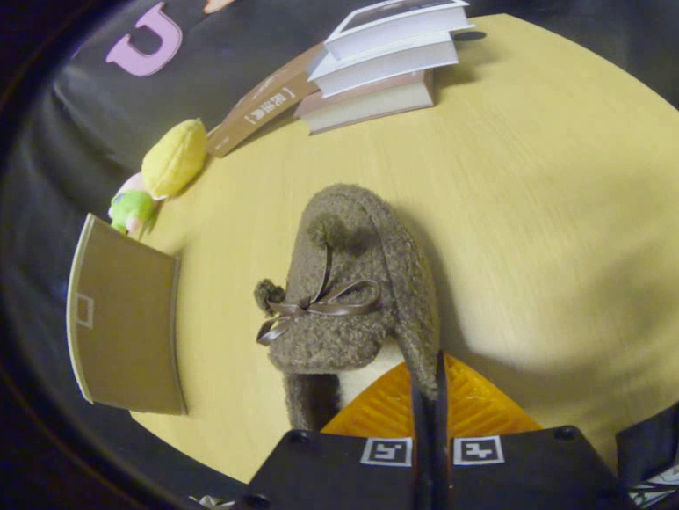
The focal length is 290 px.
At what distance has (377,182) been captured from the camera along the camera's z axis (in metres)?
0.27

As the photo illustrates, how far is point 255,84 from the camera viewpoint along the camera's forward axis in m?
0.70

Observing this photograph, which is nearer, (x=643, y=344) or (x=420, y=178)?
(x=643, y=344)

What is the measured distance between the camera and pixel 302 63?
34.2cm

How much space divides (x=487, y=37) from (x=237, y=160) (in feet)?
1.51

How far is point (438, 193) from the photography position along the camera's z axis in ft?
0.74

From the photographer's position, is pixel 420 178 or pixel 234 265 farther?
pixel 234 265

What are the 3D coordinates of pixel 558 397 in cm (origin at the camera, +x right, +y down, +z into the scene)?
(12.6, 10.7, 12.0)

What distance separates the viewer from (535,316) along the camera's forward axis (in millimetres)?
150

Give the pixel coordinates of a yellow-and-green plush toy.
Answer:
(162, 172)

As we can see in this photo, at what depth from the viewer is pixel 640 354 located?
0.10 metres

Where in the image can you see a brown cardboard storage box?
[127, 332]

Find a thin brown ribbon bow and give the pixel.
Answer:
(317, 310)

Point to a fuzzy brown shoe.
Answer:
(351, 296)

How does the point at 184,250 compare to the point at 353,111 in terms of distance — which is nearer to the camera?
the point at 353,111

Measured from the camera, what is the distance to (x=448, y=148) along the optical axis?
237 mm

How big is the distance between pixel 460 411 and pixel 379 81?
13.78 inches

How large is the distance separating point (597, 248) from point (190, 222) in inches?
21.88

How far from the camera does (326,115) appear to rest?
0.32m

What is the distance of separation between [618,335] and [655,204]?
5.00 inches

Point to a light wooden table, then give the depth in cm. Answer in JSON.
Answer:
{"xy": [610, 230], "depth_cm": 13.5}

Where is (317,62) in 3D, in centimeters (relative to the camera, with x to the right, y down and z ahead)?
(-5.9, -30.0, 32.0)

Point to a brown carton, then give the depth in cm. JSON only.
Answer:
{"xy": [259, 108], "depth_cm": 37.8}
